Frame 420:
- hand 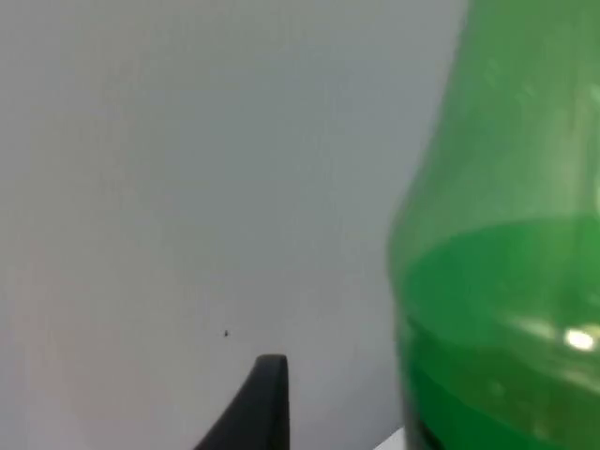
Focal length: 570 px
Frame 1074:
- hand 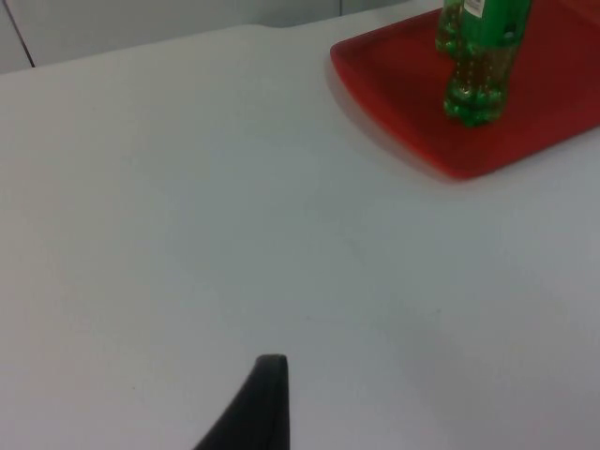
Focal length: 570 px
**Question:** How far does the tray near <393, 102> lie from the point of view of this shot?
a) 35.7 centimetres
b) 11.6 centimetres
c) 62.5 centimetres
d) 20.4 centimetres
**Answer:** c

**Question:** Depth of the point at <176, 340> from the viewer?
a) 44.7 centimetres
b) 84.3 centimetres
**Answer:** a

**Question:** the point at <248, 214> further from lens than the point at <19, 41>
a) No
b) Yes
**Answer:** a

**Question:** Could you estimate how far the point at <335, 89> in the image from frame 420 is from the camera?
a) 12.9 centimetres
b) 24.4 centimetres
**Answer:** b

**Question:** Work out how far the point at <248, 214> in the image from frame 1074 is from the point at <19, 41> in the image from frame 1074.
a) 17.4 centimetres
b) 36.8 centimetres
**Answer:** b

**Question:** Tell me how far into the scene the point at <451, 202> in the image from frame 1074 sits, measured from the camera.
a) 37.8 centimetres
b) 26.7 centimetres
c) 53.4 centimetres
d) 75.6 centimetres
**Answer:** c

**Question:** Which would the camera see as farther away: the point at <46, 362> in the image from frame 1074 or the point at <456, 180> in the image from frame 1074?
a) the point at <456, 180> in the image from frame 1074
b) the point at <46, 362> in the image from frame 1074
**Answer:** a

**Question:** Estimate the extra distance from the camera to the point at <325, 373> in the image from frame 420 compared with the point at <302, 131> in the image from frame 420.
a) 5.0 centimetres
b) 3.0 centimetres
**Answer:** a

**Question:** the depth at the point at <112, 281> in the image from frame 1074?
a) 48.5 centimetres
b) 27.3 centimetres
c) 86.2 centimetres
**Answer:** a

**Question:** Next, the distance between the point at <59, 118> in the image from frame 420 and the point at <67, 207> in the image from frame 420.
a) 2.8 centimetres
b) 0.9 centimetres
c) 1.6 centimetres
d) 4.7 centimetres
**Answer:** a

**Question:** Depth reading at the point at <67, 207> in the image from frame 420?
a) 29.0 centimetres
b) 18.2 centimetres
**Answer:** b

